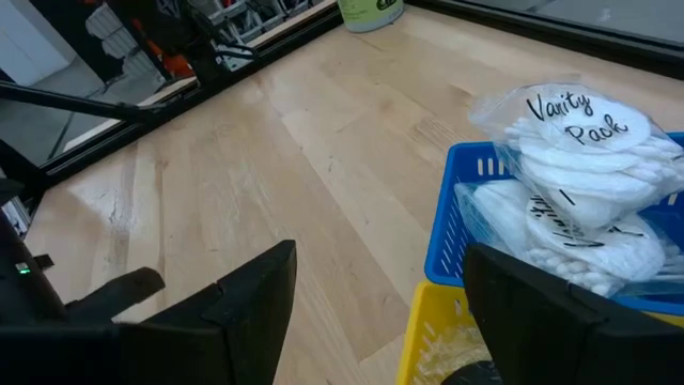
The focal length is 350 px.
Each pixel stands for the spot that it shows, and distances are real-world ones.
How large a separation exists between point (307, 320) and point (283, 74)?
0.445m

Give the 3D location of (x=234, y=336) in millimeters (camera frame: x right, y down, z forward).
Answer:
(-19, 25, 61)

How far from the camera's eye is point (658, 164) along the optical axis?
0.164 metres

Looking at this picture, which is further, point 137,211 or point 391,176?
point 137,211

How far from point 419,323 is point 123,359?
0.155m

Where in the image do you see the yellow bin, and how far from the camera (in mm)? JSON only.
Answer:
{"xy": [438, 320], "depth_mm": 180}

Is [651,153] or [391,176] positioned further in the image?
[391,176]

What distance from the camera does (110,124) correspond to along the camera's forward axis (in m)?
0.664

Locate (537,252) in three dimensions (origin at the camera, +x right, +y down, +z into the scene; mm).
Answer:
(96, 29, 171)

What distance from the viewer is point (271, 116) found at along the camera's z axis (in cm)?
49.7

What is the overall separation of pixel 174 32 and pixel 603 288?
0.627m

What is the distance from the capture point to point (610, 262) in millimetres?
153

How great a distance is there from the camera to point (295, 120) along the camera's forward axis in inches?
18.30

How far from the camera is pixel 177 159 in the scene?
1.662ft

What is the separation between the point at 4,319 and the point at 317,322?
19.9 centimetres

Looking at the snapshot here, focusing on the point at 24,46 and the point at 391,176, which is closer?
the point at 391,176

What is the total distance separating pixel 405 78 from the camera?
0.438 metres

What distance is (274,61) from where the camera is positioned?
63.5 centimetres
